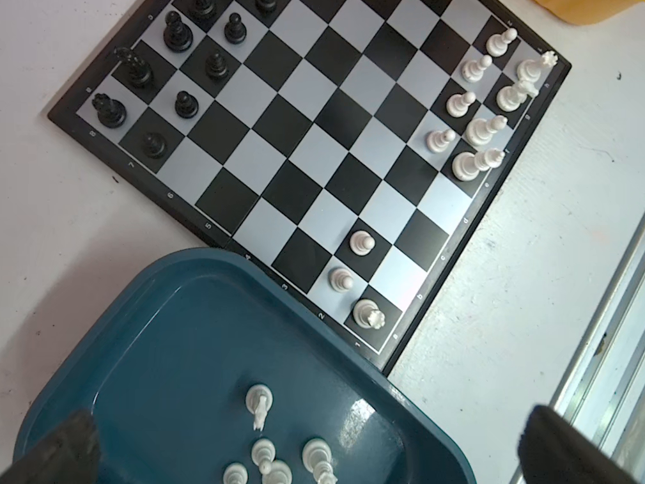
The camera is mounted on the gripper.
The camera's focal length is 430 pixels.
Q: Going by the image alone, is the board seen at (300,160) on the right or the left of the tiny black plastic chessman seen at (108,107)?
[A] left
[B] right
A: B
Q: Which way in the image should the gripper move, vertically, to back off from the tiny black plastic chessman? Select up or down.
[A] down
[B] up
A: A
